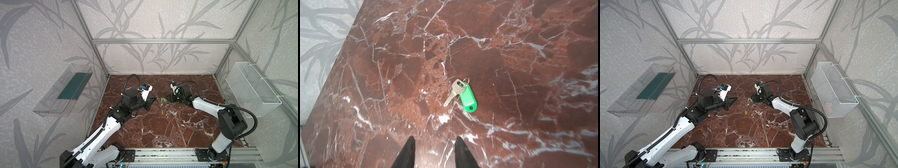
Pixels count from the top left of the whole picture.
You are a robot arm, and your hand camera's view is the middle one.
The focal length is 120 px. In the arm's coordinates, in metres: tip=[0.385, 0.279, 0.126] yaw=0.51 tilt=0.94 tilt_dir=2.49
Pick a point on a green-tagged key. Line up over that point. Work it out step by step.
Green-tagged key: pixel (463, 95)
Spot straight below the gripper: (466, 131)
Offset right in the image ≈ 0.002 m
Offset up in the image ≈ 0.053 m
Image right, in the arm's axes = (cos(yaw), sin(yaw)) = (cos(0.51), sin(0.51)) = (0.873, 0.488)
Image up, in the arm's axes = (-sin(yaw), cos(yaw)) = (-0.488, 0.873)
Move = offset right × image right + offset up × image up = 0.002 × (0.873, 0.488) + 0.053 × (-0.488, 0.873) = (-0.024, 0.047) m
Target = tip + move = (0.385, 0.279) + (-0.024, 0.047) = (0.361, 0.326) m
Length of the move = √((-0.024)² + 0.047²) = 0.053 m
Already lined up (within 0.02 m)? 0.053 ≥ 0.02, so no
